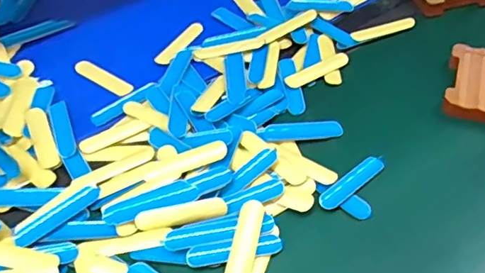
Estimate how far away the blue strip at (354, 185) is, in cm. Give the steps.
Edges: (321, 207), (381, 158)
True size ~ 5.7 cm
Size in the image = sqrt((381 - 321)**2 + (207 - 158)**2) = 77 px
Focal length ~ 500 px
Distance from the camera = focal length * true size / size in the image = 500 * 5.7 / 77 = 37.0 cm
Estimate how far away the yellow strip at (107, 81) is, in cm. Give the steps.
Edges: (76, 63), (130, 93)
True size ~ 5.3 cm
Size in the image = sqrt((130 - 76)**2 + (93 - 63)**2) = 62 px
Distance from the camera = focal length * true size / size in the image = 500 * 5.3 / 62 = 42.7 cm
